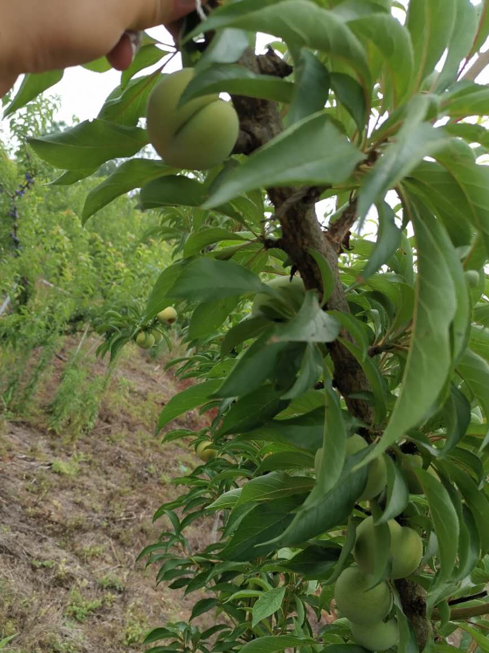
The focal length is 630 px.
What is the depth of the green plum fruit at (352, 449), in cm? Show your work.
Opposite edges: (318, 448), (382, 491)
True size ≈ 6.6 cm
Size in the image = √((382 - 318)² + (491 - 448)²) = 77 px
Distance from the camera = focal length · true size / size in the image = 630 · 6.6 / 77 = 54.0 cm
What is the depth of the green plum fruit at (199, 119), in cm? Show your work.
Opposite edges: (191, 68), (191, 171)
True size ≈ 6.8 cm
Size in the image = 171 - 68 = 103 px
Distance from the camera = focal length · true size / size in the image = 630 · 6.8 / 103 = 41.6 cm
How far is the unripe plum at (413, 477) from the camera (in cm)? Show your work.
Opposite edges: (411, 454), (412, 494)
True size ≈ 3.4 cm
Size in the image = √((412 - 411)² + (494 - 454)²) = 40 px
Distance from the camera = focal length · true size / size in the image = 630 · 3.4 / 40 = 53.5 cm
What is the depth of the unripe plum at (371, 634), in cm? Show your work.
Opposite edges: (353, 638), (399, 634)
True size ≈ 4.7 cm
Size in the image = √((399 - 353)² + (638 - 634)²) = 46 px
Distance from the camera = focal length · true size / size in the image = 630 · 4.7 / 46 = 64.4 cm
